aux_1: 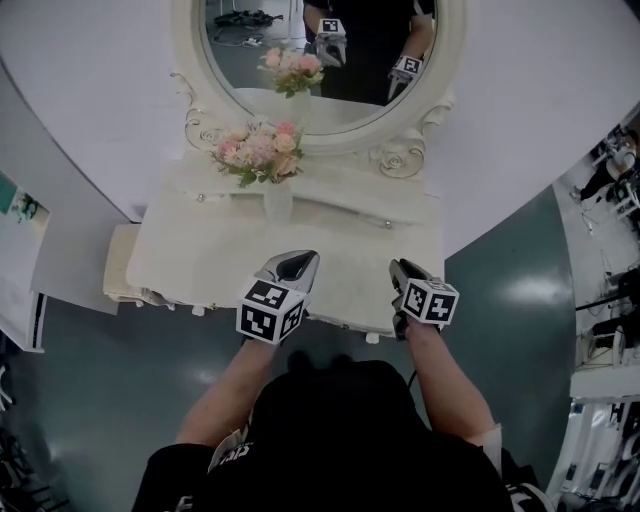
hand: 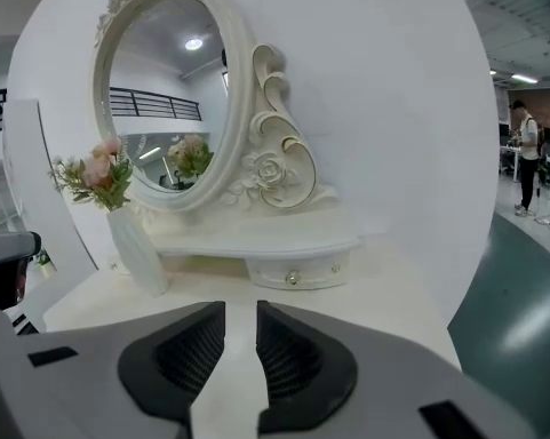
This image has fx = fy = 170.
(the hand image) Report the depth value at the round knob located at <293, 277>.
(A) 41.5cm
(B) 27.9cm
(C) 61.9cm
(B) 27.9cm
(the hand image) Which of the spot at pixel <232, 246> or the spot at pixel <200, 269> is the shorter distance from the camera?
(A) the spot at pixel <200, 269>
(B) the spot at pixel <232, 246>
(B) the spot at pixel <232, 246>
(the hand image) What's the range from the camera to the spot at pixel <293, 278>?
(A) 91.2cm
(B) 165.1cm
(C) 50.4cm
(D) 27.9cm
(D) 27.9cm
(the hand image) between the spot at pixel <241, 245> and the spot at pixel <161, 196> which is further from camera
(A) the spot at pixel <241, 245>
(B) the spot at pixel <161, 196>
(B) the spot at pixel <161, 196>
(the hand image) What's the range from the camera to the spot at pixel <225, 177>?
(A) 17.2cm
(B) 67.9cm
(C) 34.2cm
(C) 34.2cm
